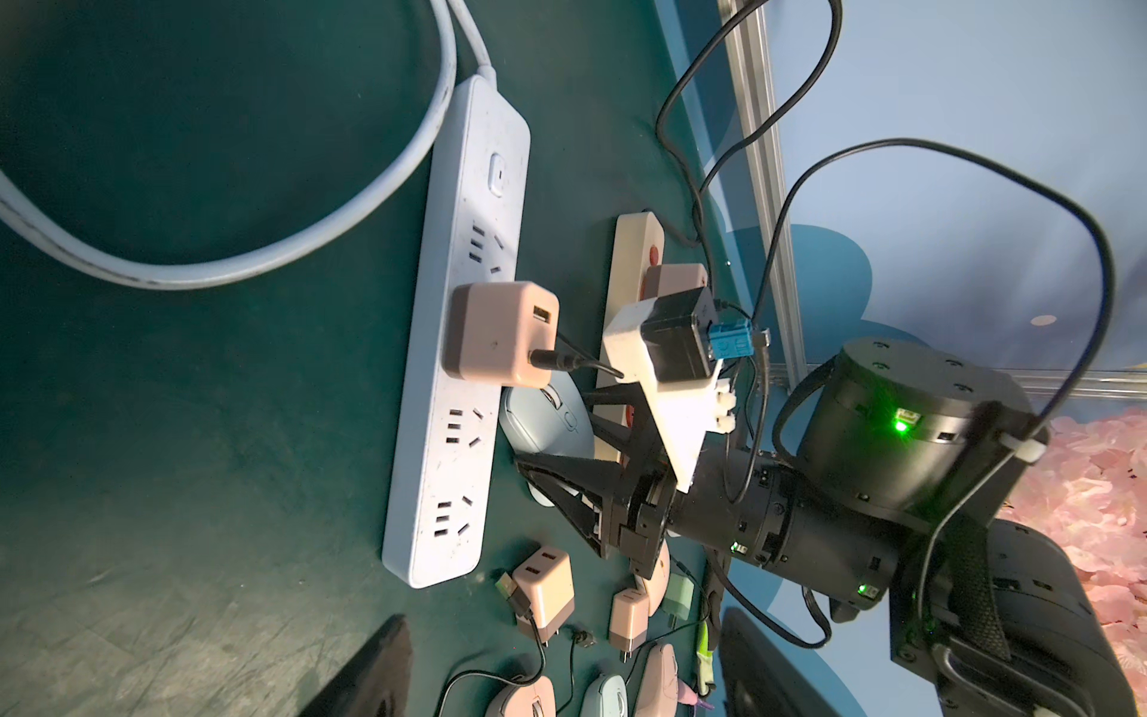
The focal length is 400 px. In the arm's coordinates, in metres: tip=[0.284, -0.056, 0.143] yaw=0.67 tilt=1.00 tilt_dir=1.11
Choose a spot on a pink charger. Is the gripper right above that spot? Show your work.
Pink charger: pixel (500, 332)
Where the gripper would land: (317, 499)
Gap right in the picture ≈ 0.050 m
Gap up in the picture ≈ 0.065 m
Picture right, in the arm's axes = (cos(yaw), sin(yaw)) = (cos(0.67), sin(0.67)) = (0.784, 0.621)
Picture up, in the arm's axes = (-sin(yaw), cos(yaw)) = (-0.621, 0.784)
Move = gap right × picture right + gap up × picture up = 0.050 × (0.784, 0.621) + 0.065 × (-0.621, 0.784) = (-0.001, 0.082) m
New position = tip + move = (0.284, -0.056) + (-0.001, 0.082) = (0.283, 0.026) m
Length of the move = √((-0.001)² + 0.082²) = 0.082 m
Lined up (within 0.02 m)? 0.082 ≥ 0.02, so no
